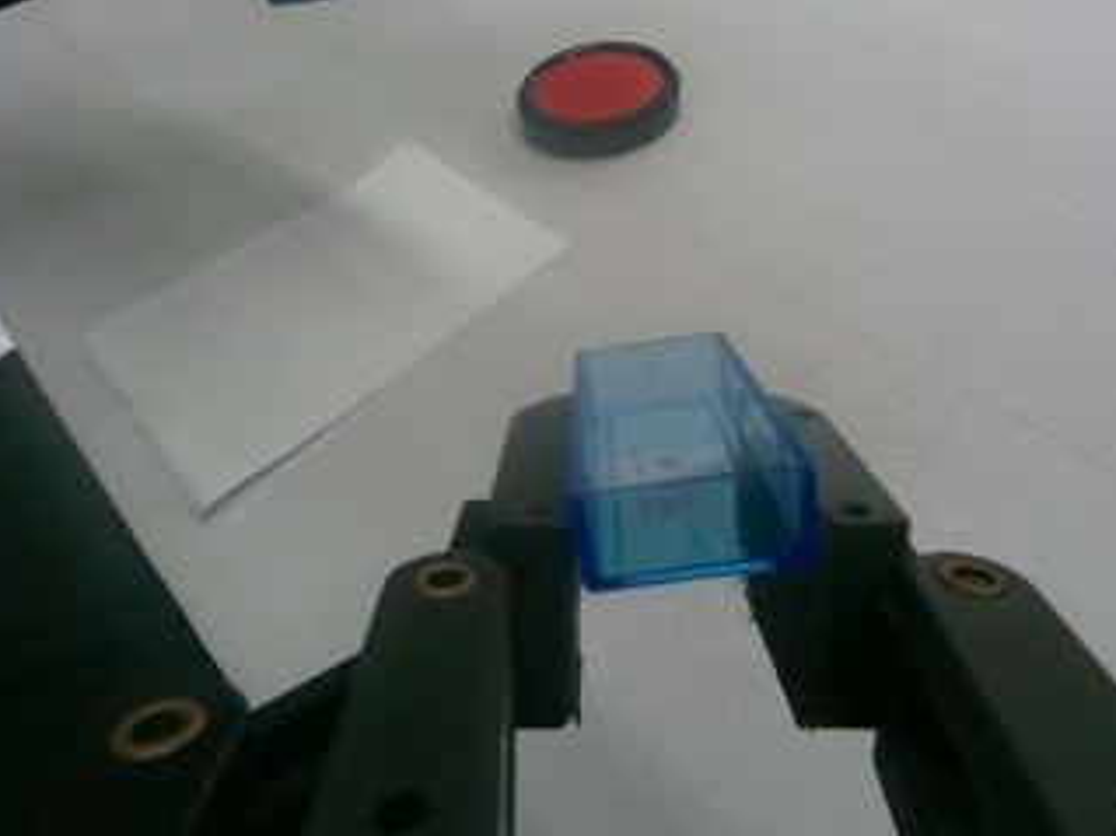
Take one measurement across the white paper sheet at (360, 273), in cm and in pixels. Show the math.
Real span ≈ 15.0 cm
Edge pixels: (141, 425), (481, 191)
Span in pixels = √((481 − 141)² + (425 − 191)²) = 413 px
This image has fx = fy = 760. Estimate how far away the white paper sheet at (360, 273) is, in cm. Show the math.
Depth = focal length × real span / span in pixels = 760 × 15.0 / 413 = 27.6 cm
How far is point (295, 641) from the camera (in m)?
0.201
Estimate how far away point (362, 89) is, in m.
0.362
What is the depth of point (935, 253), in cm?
25.5
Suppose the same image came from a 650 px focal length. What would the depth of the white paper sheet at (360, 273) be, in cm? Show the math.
Depth = focal length × real span / span in pixels = 650 × 15.0 / 413 = 23.6 cm
